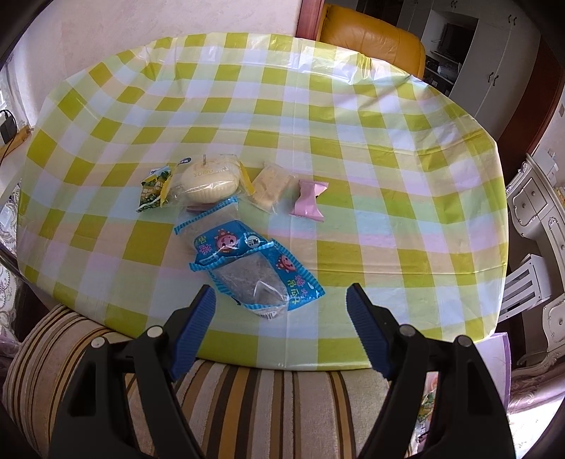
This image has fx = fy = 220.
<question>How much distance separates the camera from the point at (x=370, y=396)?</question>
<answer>14.4 centimeters</answer>
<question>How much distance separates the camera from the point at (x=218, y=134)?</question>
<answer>34.3 centimeters</answer>
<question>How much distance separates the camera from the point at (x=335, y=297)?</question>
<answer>21.3 centimeters</answer>
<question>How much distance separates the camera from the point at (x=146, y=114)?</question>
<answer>34.9 centimeters</answer>
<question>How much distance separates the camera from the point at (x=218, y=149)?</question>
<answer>31.9 centimeters</answer>
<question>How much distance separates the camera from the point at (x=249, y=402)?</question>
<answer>12.9 centimeters</answer>
